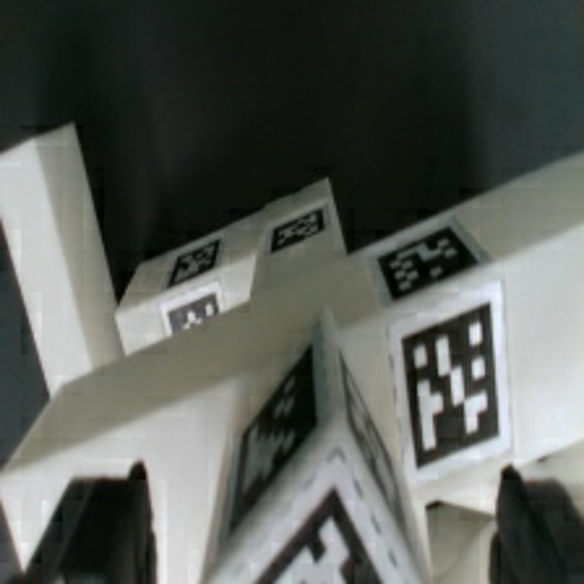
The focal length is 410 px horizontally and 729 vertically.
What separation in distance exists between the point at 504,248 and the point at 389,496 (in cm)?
4.3

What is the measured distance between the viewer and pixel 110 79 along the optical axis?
0.179m

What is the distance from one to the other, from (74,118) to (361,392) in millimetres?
154

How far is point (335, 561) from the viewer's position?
0.215ft

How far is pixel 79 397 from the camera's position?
0.115m

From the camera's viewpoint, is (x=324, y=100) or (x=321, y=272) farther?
(x=324, y=100)

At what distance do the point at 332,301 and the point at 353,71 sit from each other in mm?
95

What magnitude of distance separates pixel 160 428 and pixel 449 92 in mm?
146

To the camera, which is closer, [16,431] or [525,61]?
[525,61]

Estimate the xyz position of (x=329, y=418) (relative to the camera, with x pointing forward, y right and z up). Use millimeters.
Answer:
(64, 5, -12)

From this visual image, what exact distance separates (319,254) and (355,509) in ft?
0.228

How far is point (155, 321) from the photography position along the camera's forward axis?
164mm

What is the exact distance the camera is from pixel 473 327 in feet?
0.300

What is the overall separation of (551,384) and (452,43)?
109mm

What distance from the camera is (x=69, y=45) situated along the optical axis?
0.580 feet

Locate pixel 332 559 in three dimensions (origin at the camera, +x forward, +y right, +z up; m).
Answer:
(0.065, 0.006, -0.024)

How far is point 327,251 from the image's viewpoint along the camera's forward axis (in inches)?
5.08

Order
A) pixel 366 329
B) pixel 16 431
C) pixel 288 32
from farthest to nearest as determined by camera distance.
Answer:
pixel 16 431 → pixel 288 32 → pixel 366 329

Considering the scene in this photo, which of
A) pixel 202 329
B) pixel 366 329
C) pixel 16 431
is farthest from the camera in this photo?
pixel 16 431

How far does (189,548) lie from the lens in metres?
0.100

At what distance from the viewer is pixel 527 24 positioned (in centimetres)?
17.5

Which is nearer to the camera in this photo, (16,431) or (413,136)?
(413,136)

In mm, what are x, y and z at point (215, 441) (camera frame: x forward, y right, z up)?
(95, -19, -20)
